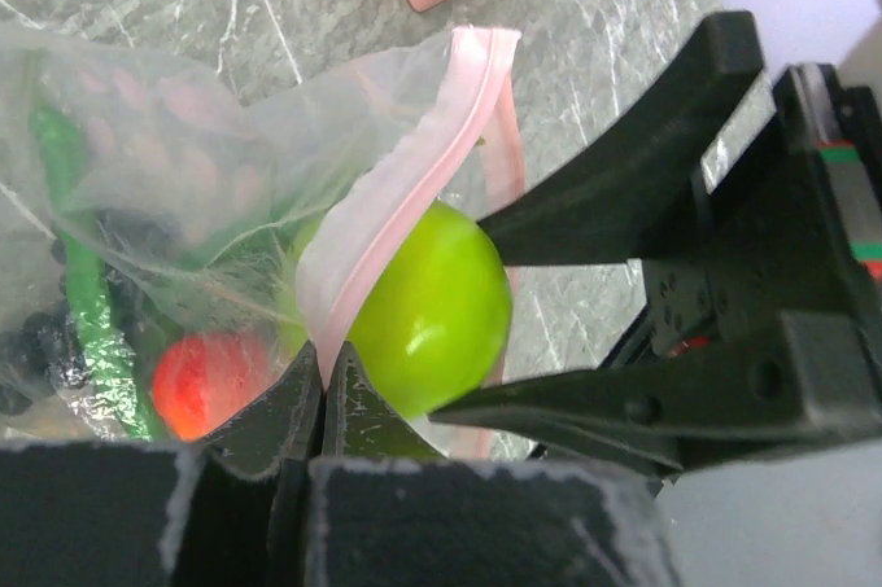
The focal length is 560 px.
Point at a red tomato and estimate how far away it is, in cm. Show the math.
Position in the image: (212, 377)
Endpoints: (158, 414), (257, 338)
Size in pixels = sqrt((257 - 158)**2 + (414 - 338)**2) = 125 px
Real size ~ 5.9 cm
Depth = focal length * real size / size in pixels = 560 * 5.9 / 125 = 26.4 cm
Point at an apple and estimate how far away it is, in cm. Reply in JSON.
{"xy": [433, 320], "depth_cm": 16.1}
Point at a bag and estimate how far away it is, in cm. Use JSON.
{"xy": [101, 196], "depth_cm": 33.3}
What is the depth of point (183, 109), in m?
0.36
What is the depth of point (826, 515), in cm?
56.2
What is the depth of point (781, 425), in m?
0.10
